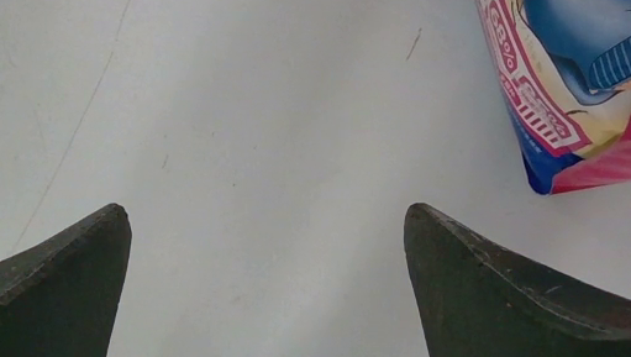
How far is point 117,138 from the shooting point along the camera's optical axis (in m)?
0.360

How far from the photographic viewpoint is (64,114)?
0.358 metres

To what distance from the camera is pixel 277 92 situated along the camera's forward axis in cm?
37.1

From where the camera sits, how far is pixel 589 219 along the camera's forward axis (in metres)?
0.381

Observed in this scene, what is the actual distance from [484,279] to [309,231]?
27.2 centimetres

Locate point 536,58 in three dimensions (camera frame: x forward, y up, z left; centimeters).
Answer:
(27.4, 6.1, -11.0)

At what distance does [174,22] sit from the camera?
0.368 metres

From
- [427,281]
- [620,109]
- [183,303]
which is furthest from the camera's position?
[183,303]

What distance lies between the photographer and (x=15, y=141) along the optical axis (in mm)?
355

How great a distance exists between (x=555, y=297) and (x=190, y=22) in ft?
1.102

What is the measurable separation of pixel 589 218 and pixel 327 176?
0.181 meters

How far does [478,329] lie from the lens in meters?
0.102

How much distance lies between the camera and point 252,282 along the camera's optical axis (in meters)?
0.362

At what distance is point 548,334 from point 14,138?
1.224 feet

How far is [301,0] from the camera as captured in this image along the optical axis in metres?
0.377

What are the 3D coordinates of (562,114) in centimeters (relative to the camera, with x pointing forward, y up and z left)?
(28.4, 3.4, -12.6)

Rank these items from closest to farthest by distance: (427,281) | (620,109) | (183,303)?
(427,281)
(620,109)
(183,303)

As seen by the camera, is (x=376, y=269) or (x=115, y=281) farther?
(x=376, y=269)

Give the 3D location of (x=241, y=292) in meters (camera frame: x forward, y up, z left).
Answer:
(0.361, -0.076, 0.051)

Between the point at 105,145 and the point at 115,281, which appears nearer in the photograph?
the point at 115,281

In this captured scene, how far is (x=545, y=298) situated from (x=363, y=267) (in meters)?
0.286

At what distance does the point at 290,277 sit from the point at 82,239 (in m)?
0.260

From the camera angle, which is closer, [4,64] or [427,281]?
[427,281]
